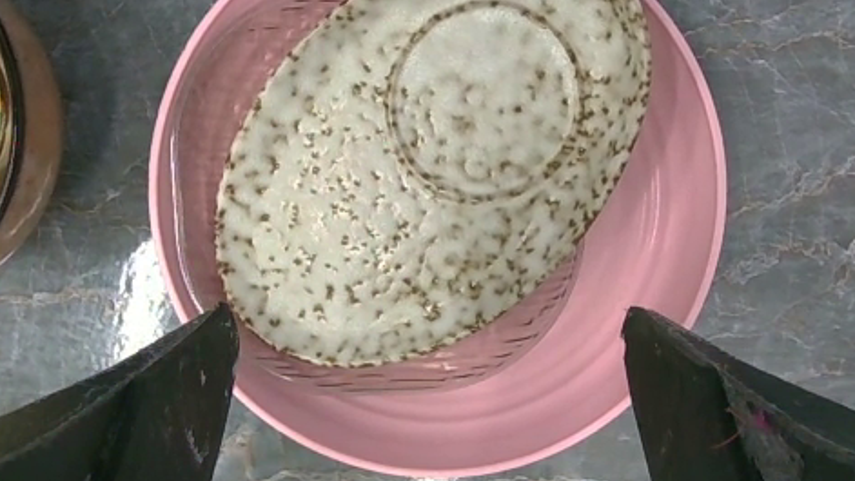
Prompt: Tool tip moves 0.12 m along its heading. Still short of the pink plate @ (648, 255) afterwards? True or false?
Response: False.

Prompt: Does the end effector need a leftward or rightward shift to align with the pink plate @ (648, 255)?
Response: Right.

